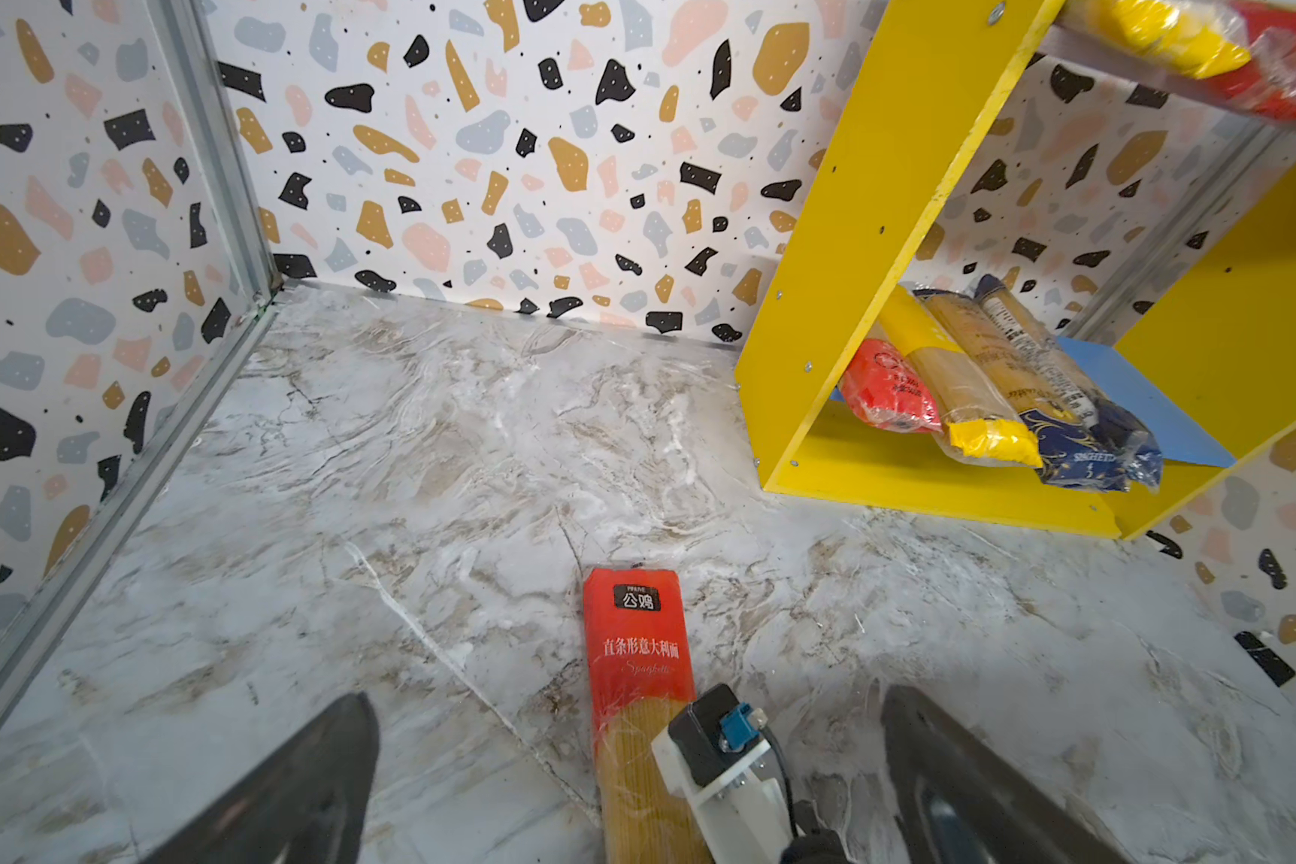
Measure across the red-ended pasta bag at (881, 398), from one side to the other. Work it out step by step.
Real size ≈ 6.4 cm
Opposite edges: (858, 418), (915, 372)
Apparent size = √((915 − 858)² + (418 − 372)²) = 73 px
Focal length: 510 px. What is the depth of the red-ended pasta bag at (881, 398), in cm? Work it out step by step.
Depth = focal length × real size ÷ apparent size = 510 × 6.4 ÷ 73 = 44.7 cm
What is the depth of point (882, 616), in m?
0.49
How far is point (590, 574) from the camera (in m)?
0.42
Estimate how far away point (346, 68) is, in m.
0.51
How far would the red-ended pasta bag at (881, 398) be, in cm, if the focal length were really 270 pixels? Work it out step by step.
Depth = focal length × real size ÷ apparent size = 270 × 6.4 ÷ 73 = 23.7 cm
